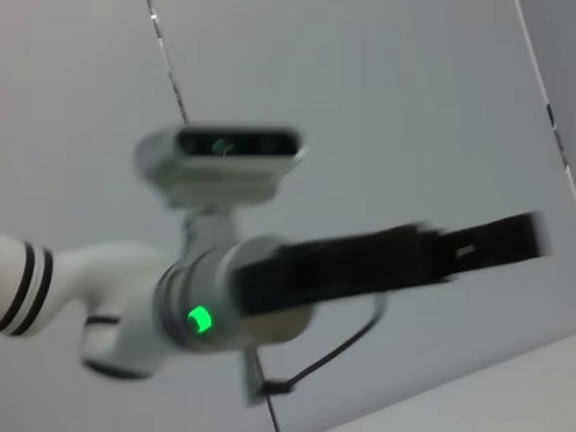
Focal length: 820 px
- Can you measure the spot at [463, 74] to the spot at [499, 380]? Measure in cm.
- 33.8 cm
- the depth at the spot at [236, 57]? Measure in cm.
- 87.2 cm
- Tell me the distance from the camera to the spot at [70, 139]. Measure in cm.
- 83.3 cm
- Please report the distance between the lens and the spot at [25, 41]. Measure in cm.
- 82.9 cm
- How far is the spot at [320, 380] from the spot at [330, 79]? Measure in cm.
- 32.3 cm
